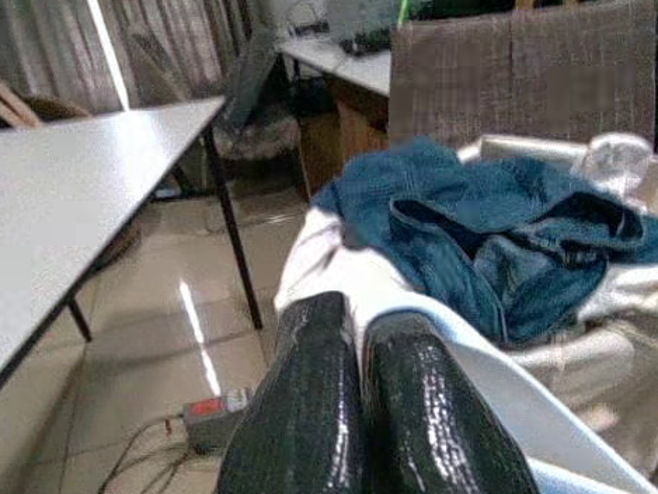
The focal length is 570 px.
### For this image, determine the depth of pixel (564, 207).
0.510 metres.

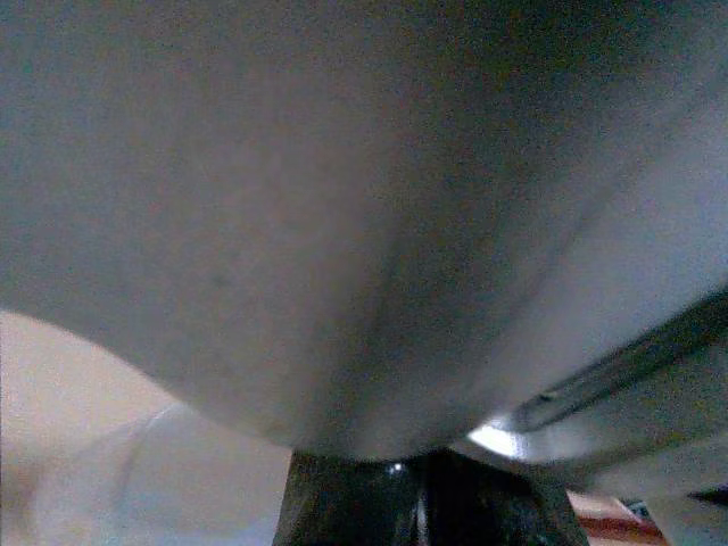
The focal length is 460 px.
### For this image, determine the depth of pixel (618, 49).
0.067 metres.

